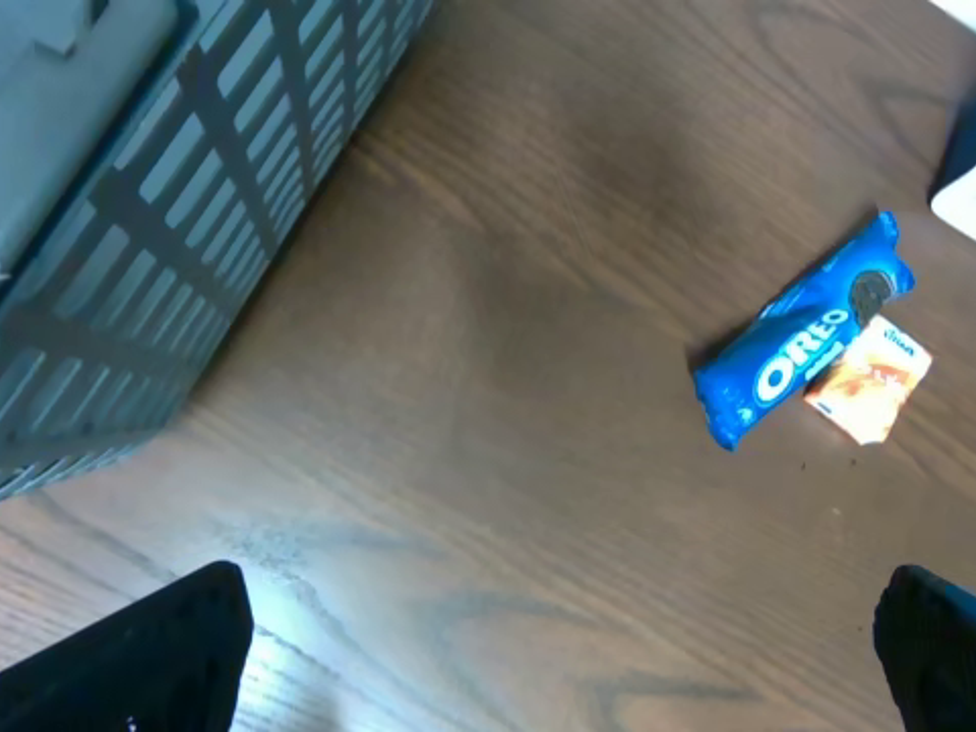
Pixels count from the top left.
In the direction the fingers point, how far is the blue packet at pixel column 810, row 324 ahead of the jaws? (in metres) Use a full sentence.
In the gripper's forward direction, the gap from the tips to the blue packet at pixel column 810, row 324 measures 0.312 metres.
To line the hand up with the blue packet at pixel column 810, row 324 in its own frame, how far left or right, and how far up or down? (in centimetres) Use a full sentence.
To line the gripper up with the blue packet at pixel column 810, row 324 in its own frame, it should move 15.7 centimetres to the right and 8.5 centimetres down.
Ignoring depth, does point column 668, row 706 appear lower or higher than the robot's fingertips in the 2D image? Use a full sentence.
Point column 668, row 706 is lower in the 2D image.
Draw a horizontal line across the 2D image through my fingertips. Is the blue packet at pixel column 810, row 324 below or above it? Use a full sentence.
The blue packet at pixel column 810, row 324 appears above the fingertips in the 2D image.
